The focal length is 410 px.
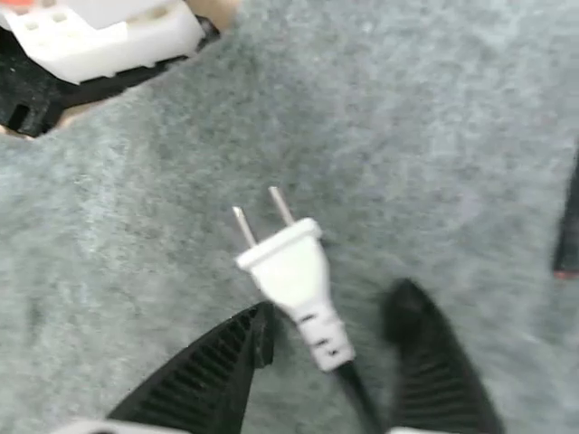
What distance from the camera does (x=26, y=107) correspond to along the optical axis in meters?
0.160

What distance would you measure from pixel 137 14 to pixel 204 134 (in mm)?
44

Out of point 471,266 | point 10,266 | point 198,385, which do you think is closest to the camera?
point 198,385

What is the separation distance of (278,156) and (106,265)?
2.72 inches

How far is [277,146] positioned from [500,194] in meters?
0.070

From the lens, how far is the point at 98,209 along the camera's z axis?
14.1 cm

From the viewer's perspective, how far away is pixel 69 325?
14.0 cm

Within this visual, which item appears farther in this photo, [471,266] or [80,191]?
[80,191]

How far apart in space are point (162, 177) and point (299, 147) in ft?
0.158

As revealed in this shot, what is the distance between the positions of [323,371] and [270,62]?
101mm

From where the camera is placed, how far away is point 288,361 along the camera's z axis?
12.8 cm

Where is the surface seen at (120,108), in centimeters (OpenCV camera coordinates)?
(-6.3, -3.8, 14.4)

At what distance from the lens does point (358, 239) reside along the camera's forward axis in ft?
0.422

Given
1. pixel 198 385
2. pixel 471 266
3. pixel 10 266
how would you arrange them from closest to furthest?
pixel 198 385 < pixel 471 266 < pixel 10 266

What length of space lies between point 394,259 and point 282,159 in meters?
0.048

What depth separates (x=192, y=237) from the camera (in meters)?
0.138

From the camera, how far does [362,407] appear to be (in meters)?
0.123

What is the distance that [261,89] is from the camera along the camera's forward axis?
0.137m

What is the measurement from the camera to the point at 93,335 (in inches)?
5.48

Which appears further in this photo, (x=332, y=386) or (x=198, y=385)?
(x=332, y=386)

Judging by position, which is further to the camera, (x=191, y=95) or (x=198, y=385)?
(x=191, y=95)

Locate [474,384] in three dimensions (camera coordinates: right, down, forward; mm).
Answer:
(36, 34, 83)

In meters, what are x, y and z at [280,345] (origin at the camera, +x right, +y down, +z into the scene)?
(-0.006, 0.040, 0.128)
